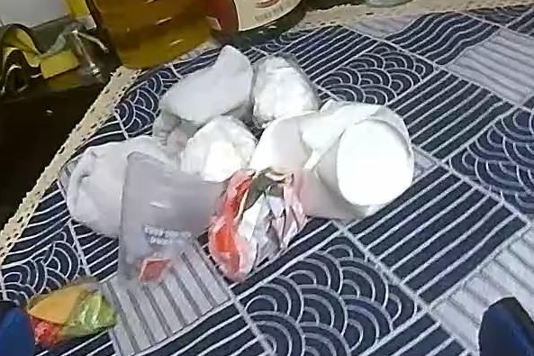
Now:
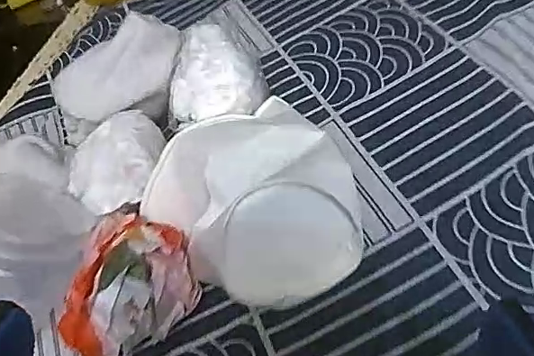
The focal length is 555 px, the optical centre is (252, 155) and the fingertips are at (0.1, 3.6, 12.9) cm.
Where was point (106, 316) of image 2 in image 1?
[250, 229]
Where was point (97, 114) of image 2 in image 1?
[203, 117]
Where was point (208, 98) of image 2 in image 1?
[284, 103]
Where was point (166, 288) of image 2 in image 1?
[291, 206]
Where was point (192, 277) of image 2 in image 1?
[301, 205]
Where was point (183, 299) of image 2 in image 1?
[298, 219]
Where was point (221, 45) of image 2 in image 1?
[288, 69]
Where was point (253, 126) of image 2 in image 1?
[329, 110]
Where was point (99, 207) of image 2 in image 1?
[217, 175]
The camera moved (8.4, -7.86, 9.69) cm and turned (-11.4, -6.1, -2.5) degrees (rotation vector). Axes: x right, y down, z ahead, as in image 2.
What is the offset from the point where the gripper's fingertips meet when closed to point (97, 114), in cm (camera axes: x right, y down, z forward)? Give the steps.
Match in image 1: (203, 117)
Lens distortion: small
With the camera's turn undone = (203, 117) rotated by (11.4, 6.1, 2.5) degrees = (266, 2)
Shift in x = 266 - 97 = 169 px
Pixels from centre = 266 - 252 = 14 px
Depth = (focal length * move right - pixels from centre * move ahead) / shift = (555 * 8.4 - 14 * 9.69) / 169 = (4662 - 135.66) / 169 = 4526.34 / 169 = 26.8 cm
Right of the camera ≈ -7.7 cm
Down from the camera ≈ -2.1 cm
From the fingertips = (right, down, depth) - fingertips = (-7.7, -2.1, 26.8) - (0.1, 3.6, 12.9) = (-7.8, -5.7, 13.9) cm
Between the fingers? no
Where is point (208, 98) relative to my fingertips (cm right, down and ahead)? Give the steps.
Match in image 1: (284, 103)
Lens distortion: small
With the camera's turn undone = (284, 103) rotated by (11.4, 6.1, 2.5) degrees = (351, -11)
Shift in x = 351 - 208 = 143 px
Pixels from centre = 351 - 252 = 99 px
Depth = (focal length * move right - pixels from centre * move ahead) / shift = (555 * 8.4 - 99 * 9.69) / 143 = (4662 - 959.31) / 143 = 3702.69 / 143 = 25.9 cm
Right of the camera = (x - centre x) * depth / focal length = (208 - 252) * 25.9 / 555 = -2.1 cm
Down from the camera = (y - centre y) * depth / focal length = (98 - 155) * 25.9 / 555 = -2.7 cm
From the fingertips = (right, down, depth) - fingertips = (-2.1, -2.7, 25.9) - (0.1, 3.6, 12.9) = (-2.2, -6.3, 13.0) cm
Between the fingers? no
